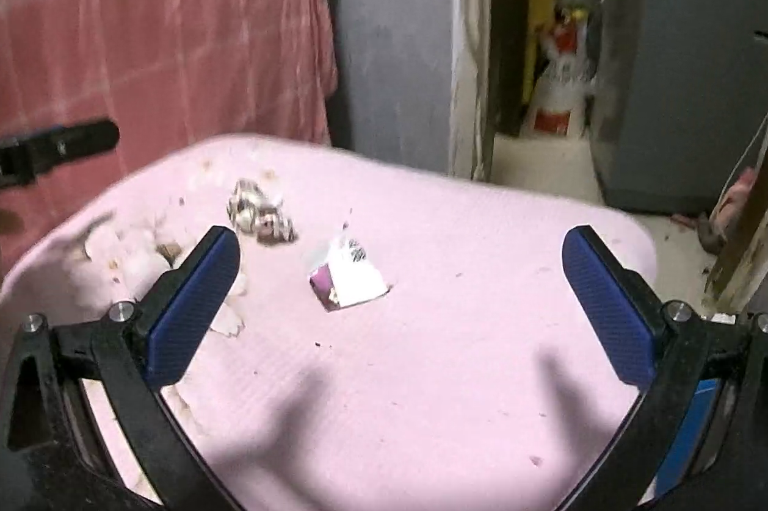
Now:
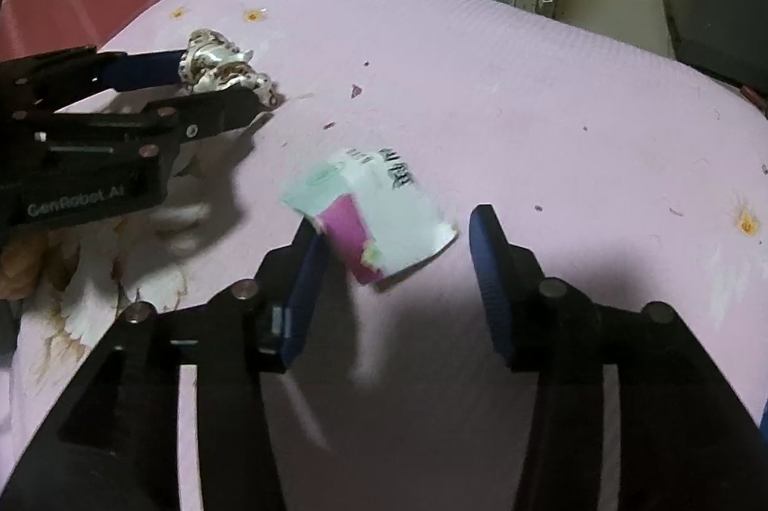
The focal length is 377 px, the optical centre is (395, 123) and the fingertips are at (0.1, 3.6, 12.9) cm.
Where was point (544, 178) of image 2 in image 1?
[461, 264]
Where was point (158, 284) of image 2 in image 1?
[222, 321]
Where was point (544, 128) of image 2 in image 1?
[460, 241]
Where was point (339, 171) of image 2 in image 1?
[325, 252]
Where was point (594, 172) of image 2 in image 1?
[490, 258]
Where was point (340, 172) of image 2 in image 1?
[325, 253]
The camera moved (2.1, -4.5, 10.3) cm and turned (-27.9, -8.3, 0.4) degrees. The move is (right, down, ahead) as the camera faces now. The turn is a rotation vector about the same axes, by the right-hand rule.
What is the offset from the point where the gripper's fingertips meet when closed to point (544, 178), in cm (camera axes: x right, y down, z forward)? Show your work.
In image 1: (461, 264)
Lens distortion: too large to triangulate
Depth by eye ≈ 12.6 cm
Right of the camera ≈ 5.3 cm
Down from the camera ≈ 2.0 cm
Offset = (right, down, depth) - fingertips = (5.3, 2.0, 12.6) - (0.1, 3.6, 12.9) = (5.2, -1.6, -0.3) cm
Between the fingers? no
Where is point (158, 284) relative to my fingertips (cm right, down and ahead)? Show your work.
In image 1: (222, 321)
Lens distortion: too large to triangulate
Depth by eye ≈ 11.0 cm
Right of the camera ≈ -8.8 cm
Down from the camera ≈ 6.0 cm
Offset = (right, down, depth) - fingertips = (-8.8, 6.0, 11.0) - (0.1, 3.6, 12.9) = (-8.9, 2.4, -1.9) cm
Between the fingers? no
